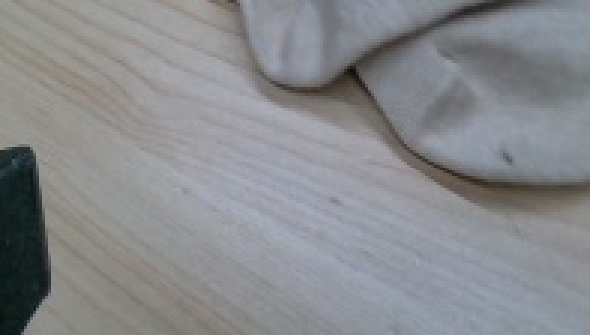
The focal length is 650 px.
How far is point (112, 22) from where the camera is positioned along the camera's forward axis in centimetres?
21.0

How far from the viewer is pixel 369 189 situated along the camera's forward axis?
17.6cm

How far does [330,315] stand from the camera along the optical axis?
0.158 meters

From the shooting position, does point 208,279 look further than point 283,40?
No

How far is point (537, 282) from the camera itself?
6.34 inches

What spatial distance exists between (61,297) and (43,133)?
5.1cm

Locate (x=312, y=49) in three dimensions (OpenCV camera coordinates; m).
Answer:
(0.005, -0.034, 0.188)

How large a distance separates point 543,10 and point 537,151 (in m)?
0.040

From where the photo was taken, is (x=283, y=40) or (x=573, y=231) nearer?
(x=573, y=231)

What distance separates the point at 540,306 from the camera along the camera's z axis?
158 millimetres

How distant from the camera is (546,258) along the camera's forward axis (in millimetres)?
165

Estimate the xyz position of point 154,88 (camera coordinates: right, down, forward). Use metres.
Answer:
(-0.042, -0.024, 0.196)

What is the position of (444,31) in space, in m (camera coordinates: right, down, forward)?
(0.041, -0.037, 0.175)

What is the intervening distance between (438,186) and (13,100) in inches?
4.99

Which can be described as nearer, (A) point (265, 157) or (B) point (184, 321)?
(B) point (184, 321)

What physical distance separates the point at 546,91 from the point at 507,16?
0.024 meters

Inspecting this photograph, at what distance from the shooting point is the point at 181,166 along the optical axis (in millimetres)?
181

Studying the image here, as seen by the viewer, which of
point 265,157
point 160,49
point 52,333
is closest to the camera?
point 52,333

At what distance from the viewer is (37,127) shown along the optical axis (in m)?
0.189

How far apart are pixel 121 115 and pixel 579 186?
0.130 meters

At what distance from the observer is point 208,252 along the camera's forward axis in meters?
0.167

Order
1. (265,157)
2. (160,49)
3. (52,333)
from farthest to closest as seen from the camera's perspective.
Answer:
(160,49)
(265,157)
(52,333)

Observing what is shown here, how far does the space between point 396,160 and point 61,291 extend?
0.094 m
